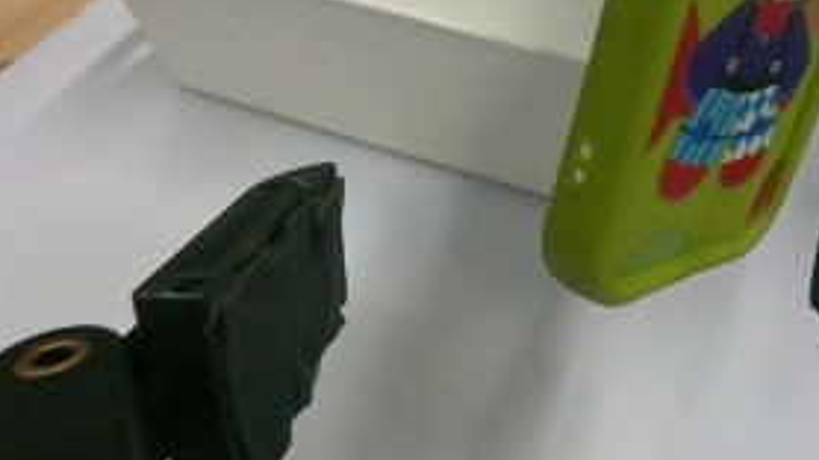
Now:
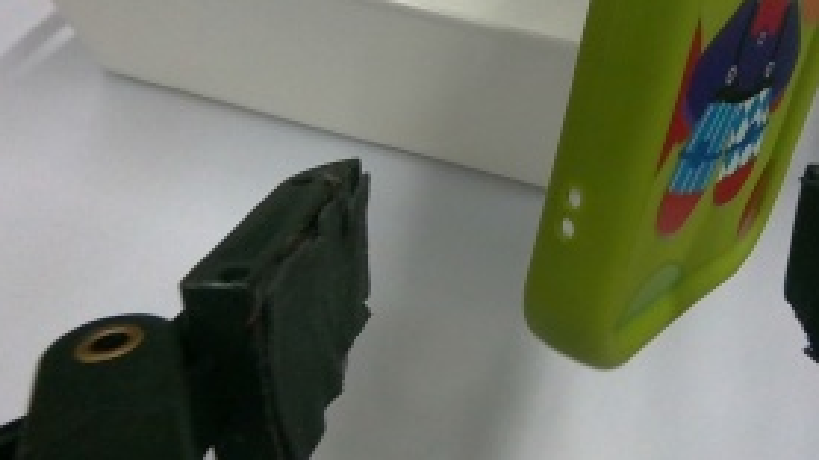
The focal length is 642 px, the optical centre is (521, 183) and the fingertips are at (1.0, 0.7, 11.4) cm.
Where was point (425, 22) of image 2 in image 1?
[463, 42]
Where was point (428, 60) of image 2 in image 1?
[465, 79]
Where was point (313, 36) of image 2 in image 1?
[369, 57]
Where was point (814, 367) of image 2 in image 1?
out of view
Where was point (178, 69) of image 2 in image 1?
[244, 85]
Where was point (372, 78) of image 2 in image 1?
[418, 96]
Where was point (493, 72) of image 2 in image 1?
[528, 91]
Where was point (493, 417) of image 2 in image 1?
[512, 419]
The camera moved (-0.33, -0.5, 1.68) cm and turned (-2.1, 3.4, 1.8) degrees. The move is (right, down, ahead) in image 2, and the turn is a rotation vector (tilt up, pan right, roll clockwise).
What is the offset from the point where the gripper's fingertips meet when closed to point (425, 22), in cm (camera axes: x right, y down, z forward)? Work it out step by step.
Match in image 1: (463, 42)
Lens distortion: small
Corrected for the turn = (463, 42) rotated by (2.1, -3.4, -1.8) degrees = (419, 19)
Disparity in x = 419 - 425 = -6 px, too small to triangulate
Depth by eye ≈ 22.9 cm
Right of the camera = (x - centre x) · depth / focal length = (425 - 521) · 22.9 / 642 = -3.4 cm
Down from the camera = (y - centre y) · depth / focal length = (22 - 183) · 22.9 / 642 = -5.7 cm
From the fingertips = (right, down, depth) - fingertips = (-3.4, -5.7, 22.9) - (1.0, 0.7, 11.4) = (-4.4, -6.4, 11.5) cm
Between the fingers? no
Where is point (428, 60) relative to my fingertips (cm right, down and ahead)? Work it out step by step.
Match in image 1: (465, 79)
Lens distortion: small
Corrected for the turn = (465, 79) rotated by (2.1, -3.4, -1.8) degrees = (422, 56)
Disparity in x = 422 - 428 = -6 px, too small to triangulate
Depth by eye ≈ 24.5 cm
Right of the camera = (x - centre x) · depth / focal length = (428 - 521) · 24.5 / 642 = -3.5 cm
Down from the camera = (y - centre y) · depth / focal length = (60 - 183) · 24.5 / 642 = -4.7 cm
From the fingertips = (right, down, depth) - fingertips = (-3.5, -4.7, 24.5) - (1.0, 0.7, 11.4) = (-4.5, -5.4, 13.1) cm
Between the fingers? no
